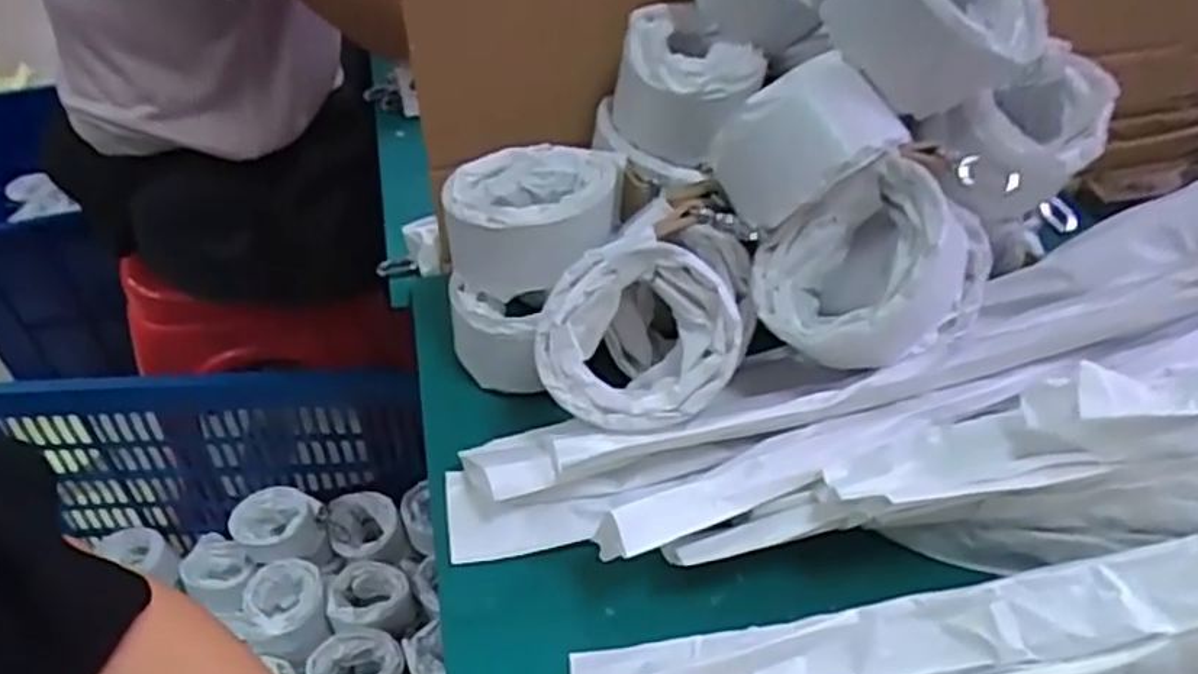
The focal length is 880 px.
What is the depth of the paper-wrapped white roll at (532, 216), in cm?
50.6
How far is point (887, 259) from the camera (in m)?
0.419
